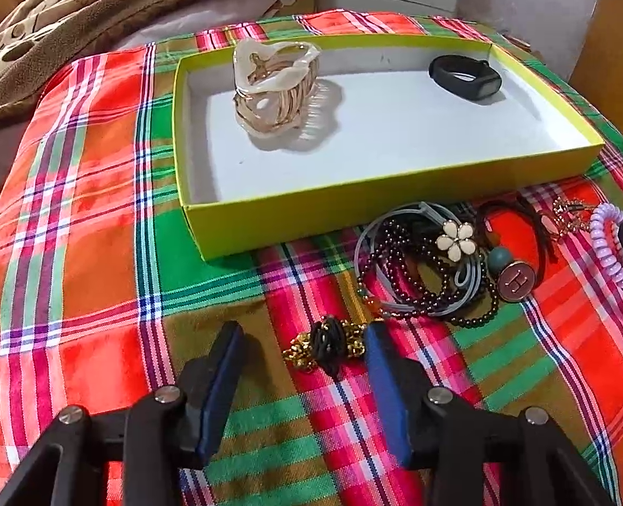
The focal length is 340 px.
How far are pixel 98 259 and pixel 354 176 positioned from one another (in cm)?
13.4

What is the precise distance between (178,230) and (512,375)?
0.533 feet

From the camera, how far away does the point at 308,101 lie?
0.205m

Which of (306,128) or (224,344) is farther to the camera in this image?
(306,128)

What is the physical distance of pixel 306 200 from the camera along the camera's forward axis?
0.126 metres

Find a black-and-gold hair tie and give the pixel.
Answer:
(326, 346)

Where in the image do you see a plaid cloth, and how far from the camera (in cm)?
(88, 250), 13.9 cm

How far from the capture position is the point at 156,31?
1.257ft

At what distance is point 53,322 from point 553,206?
0.907 feet

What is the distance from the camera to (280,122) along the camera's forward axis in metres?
0.174

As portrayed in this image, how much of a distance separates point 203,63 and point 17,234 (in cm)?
16.6

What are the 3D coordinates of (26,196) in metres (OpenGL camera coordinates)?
(-0.182, 0.035, -0.157)

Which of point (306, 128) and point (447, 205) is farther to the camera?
point (306, 128)

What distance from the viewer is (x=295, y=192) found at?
0.121 meters

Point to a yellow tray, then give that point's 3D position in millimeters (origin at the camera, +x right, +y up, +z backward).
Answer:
(361,201), at (21, 21, -136)

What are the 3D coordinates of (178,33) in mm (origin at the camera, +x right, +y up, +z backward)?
(-203, 337, -408)

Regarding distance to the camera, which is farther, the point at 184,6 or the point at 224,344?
the point at 184,6

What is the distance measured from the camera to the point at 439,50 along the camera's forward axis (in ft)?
0.782

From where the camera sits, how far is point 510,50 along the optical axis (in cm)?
31.6

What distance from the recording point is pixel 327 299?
0.440 feet
